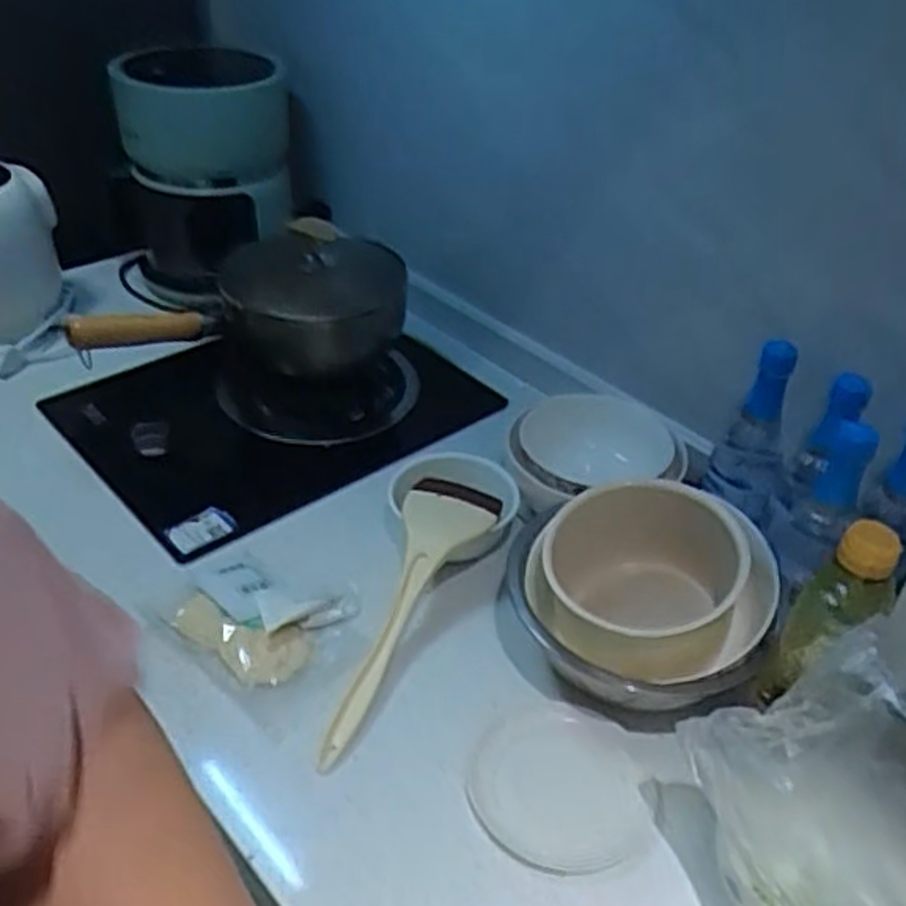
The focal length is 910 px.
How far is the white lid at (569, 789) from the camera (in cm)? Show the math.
Edge pixels: (465, 789), (639, 789)
Physical size ≈ 12.9 cm
Apparent size = 639 − 465 = 174 px
Distance from the camera = focal length × physical size ÷ apparent size = 910 × 12.9 ÷ 174 = 67.5 cm
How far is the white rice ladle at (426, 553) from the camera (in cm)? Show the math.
Edge pixels: (495, 498), (317, 767)
Physical size ≈ 27.1 cm
Apparent size = √((495 − 317)² + (767 − 498)²) = 323 px
Distance from the camera = focal length × physical size ÷ apparent size = 910 × 27.1 ÷ 323 = 76.3 cm
